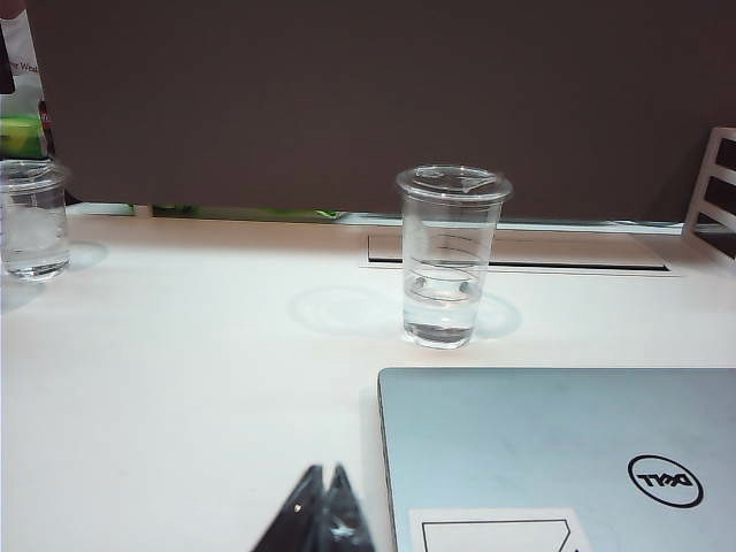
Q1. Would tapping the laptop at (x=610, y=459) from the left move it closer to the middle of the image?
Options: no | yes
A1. no

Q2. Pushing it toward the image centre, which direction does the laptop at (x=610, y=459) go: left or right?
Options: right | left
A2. left

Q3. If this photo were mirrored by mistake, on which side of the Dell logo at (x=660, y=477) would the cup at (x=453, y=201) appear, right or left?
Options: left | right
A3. right

